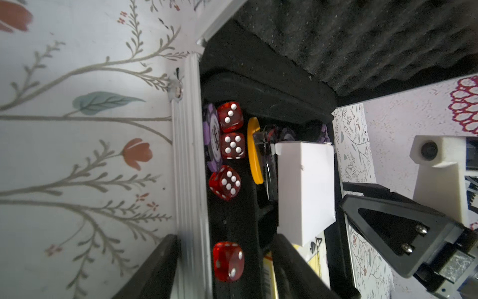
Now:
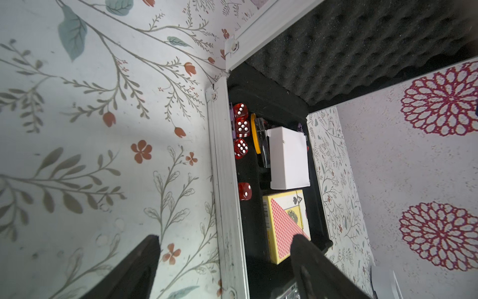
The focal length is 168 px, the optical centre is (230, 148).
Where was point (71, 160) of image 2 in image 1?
out of view
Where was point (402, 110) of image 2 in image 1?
[451, 106]
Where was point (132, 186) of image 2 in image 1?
out of view
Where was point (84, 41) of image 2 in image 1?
out of view
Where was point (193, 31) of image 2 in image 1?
[141, 64]
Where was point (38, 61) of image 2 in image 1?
out of view
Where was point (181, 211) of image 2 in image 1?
out of view
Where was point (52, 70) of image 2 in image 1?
out of view
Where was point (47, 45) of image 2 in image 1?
out of view
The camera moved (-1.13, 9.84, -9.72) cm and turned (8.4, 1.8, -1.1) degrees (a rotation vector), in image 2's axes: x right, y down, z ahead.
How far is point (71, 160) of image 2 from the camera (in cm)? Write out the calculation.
Same point in image 1: out of view, so can't triangulate
Depth by eye ≈ 10.2 cm
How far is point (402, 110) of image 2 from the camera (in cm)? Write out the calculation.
Same point in image 1: (451, 106)
Lens distortion: small
Corrected for the turn = (451, 106) rotated by (-8.4, -1.8, 1.1) degrees = (433, 136)
Shift in x = 433 - 402 = 31 px
Pixels from centre = 433 - 230 = 203 px
Depth = (focal length * move right - pixels from centre * move ahead) / shift = (168 * (-1.13) - 203 * (-9.72)) / 31 = (-189.84 - (-1973.16)) / 31 = 1783.32 / 31 = 57.5 cm
